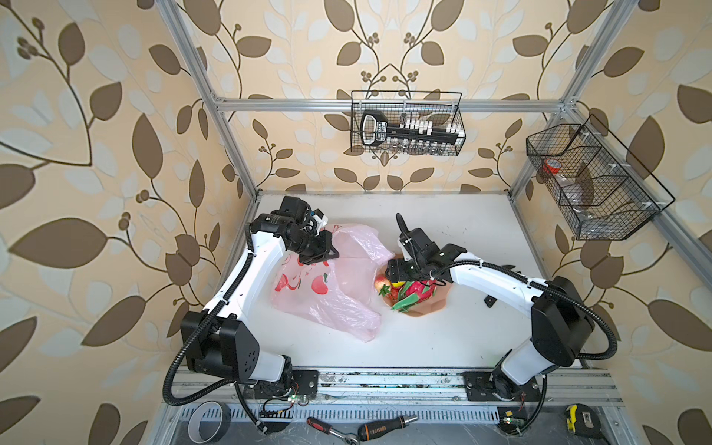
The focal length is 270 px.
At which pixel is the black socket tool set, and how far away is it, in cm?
(409, 134), 85.7 cm
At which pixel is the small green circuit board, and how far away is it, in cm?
(509, 416), 72.2 cm
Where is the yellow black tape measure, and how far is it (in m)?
(582, 419), 0.681 m
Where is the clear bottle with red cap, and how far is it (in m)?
(576, 193), 0.802 m
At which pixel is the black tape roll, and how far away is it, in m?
(195, 418), 0.677 m
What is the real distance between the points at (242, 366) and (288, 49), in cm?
84.0
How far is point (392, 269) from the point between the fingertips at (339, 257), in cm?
15.6
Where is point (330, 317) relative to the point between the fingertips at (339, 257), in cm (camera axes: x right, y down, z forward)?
-2.2, 16.4, -2.9
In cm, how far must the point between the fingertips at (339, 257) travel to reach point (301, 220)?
17.6
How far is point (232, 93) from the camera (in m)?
0.924
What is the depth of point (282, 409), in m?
0.738
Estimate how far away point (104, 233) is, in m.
0.573
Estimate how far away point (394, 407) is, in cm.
72.4
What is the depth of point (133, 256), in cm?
64.6
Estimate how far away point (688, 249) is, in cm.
55.5
